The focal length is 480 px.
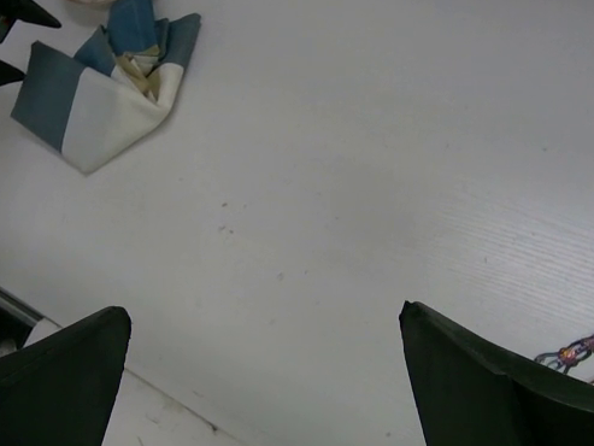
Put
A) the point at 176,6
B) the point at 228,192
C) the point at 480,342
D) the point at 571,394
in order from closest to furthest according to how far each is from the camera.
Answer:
the point at 571,394 < the point at 480,342 < the point at 228,192 < the point at 176,6

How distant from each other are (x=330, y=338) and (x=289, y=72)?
306 mm

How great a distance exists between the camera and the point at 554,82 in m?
0.47

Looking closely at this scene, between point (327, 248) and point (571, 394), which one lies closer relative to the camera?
point (571, 394)

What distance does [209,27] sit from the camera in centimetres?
61.9

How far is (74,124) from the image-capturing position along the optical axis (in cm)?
58.5

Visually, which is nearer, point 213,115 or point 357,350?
point 357,350

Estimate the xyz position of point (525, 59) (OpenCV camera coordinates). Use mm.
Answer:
(227, -162, 488)

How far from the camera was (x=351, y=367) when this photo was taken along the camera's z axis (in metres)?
0.44

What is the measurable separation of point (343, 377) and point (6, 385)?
38.3 centimetres

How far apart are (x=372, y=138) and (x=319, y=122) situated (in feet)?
0.20

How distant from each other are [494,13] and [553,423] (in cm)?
54.0

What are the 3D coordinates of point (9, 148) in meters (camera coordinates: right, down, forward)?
(-0.401, -0.103, 0.652)

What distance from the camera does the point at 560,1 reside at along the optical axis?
500 millimetres

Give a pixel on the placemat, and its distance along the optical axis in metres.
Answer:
(111, 81), 0.571 metres

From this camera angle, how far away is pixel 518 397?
0.08 metres

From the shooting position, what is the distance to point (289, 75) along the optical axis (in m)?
0.56

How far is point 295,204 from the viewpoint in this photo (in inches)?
19.89
